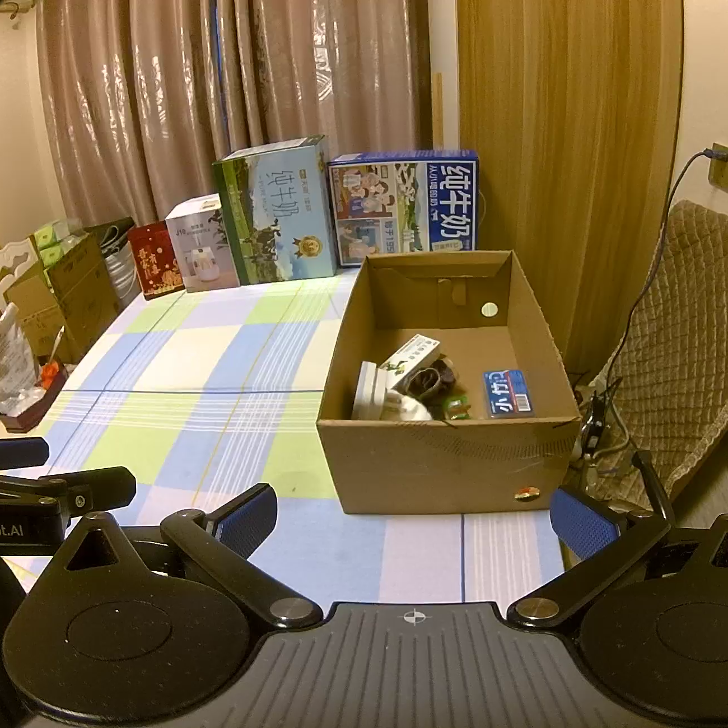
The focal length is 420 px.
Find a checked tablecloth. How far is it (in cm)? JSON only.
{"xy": [191, 391], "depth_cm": 56.8}
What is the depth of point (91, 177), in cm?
137.6
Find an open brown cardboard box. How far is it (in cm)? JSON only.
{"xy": [444, 459], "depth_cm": 34.4}
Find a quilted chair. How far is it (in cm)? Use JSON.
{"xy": [710, 348], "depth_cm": 62.0}
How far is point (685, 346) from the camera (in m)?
0.699
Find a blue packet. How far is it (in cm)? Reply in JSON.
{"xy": [504, 393], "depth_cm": 48.2}
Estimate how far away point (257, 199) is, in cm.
68.7
